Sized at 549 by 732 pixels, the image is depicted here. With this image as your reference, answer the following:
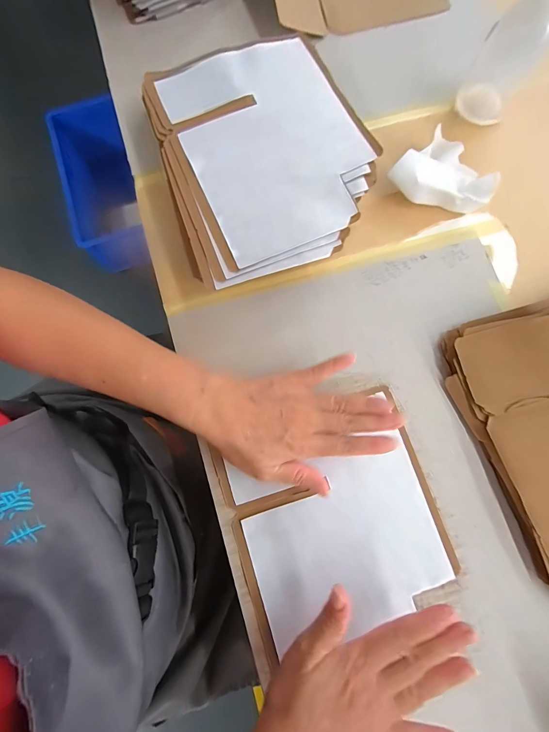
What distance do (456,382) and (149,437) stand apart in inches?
13.52

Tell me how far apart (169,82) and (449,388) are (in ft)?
1.471

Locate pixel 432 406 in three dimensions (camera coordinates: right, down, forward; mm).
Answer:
(164, 42, 323)

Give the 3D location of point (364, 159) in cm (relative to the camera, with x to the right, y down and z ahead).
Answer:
(9.3, -21.3, 32.1)

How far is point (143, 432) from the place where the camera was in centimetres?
36.1

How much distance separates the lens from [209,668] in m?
0.373

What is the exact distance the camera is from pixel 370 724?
0.737ft

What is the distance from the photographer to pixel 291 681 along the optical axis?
231mm

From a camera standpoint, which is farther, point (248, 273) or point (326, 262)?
point (326, 262)

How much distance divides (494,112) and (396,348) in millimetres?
318

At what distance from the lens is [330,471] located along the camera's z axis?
0.313m

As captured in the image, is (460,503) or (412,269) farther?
(412,269)

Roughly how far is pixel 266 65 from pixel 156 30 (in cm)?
20.8

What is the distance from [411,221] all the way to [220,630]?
1.800ft

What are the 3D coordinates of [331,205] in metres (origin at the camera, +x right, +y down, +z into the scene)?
(0.057, -0.162, 0.313)

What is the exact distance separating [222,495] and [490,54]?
0.548m

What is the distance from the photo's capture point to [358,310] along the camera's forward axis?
0.343m

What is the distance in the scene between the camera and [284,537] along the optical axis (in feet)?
0.980

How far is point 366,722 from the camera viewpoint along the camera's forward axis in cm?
22.4

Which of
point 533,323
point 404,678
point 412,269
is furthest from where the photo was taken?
point 412,269

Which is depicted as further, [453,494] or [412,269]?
[412,269]

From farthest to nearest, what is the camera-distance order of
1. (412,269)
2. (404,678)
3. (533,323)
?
(412,269), (533,323), (404,678)

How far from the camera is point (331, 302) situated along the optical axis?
1.116ft
